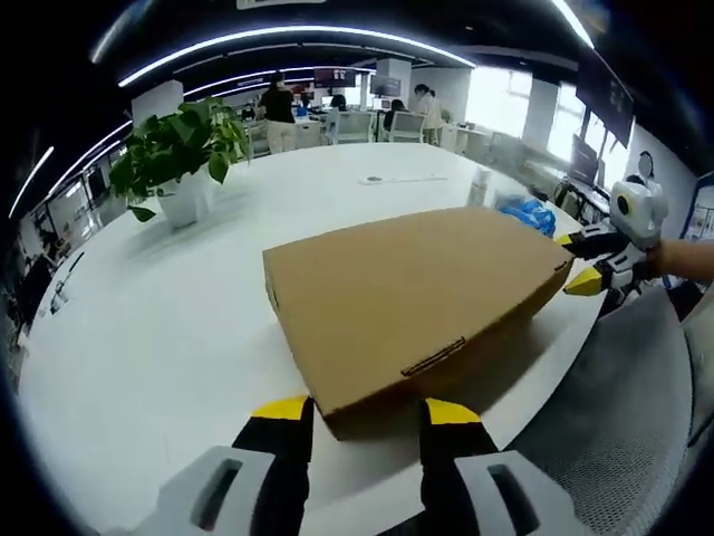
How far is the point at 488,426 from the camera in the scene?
173 mm

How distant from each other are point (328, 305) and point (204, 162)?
0.49m

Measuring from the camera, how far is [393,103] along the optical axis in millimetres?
2522

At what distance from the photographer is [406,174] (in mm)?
642

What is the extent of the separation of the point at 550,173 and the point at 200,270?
2519mm

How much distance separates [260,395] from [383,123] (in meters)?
3.58

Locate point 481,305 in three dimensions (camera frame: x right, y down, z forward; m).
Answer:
(0.069, 0.009, 0.131)

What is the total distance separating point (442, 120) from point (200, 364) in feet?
12.68

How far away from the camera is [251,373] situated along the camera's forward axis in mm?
204

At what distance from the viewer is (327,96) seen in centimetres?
231.8

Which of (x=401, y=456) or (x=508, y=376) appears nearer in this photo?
(x=401, y=456)

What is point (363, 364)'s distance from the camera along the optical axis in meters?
0.10

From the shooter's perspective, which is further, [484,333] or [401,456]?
[401,456]

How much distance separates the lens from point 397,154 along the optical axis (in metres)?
0.85

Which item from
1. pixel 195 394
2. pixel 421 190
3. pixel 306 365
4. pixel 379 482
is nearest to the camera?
pixel 306 365

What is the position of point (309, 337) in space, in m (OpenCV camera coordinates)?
(-0.030, 0.024, 0.115)

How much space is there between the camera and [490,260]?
0.554ft

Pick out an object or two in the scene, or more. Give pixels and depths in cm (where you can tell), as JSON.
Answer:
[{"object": "white table", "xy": [146, 313]}, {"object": "potted plant", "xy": [177, 155]}, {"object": "brown cardboard shoe box", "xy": [413, 290], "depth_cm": 14.1}]
